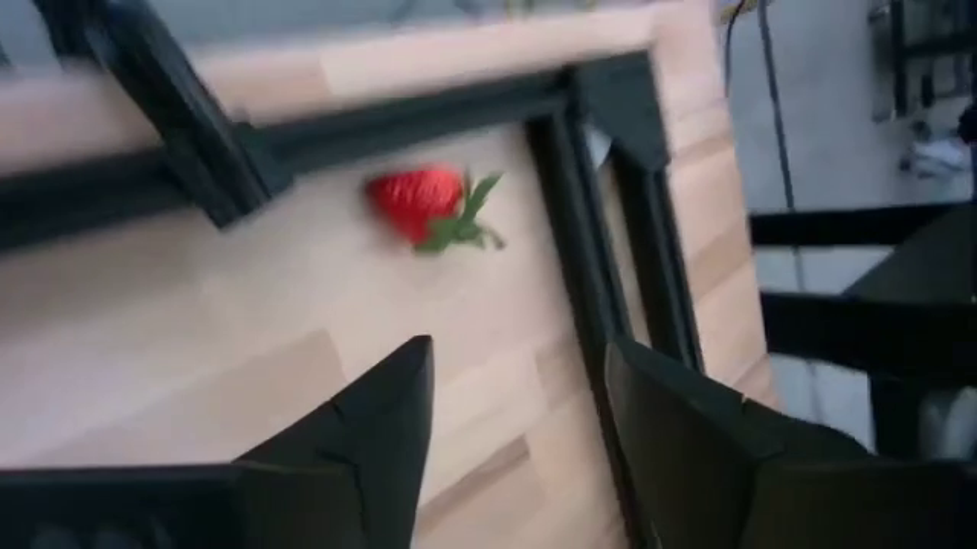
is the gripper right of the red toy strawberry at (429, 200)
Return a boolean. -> true
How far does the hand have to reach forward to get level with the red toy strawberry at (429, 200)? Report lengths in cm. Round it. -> about 7 cm
